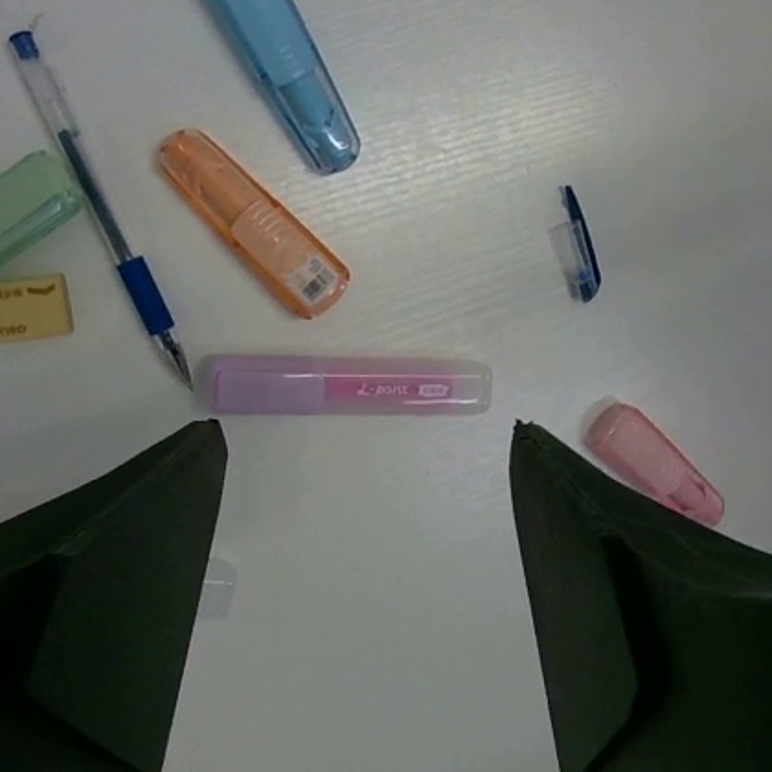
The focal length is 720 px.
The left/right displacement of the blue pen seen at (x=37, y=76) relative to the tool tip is 5 inches to the left.
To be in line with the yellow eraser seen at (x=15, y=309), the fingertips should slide 5 inches to the left.
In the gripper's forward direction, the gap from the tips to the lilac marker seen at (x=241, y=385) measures 3 inches.
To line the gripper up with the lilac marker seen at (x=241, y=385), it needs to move 2 inches to the left.
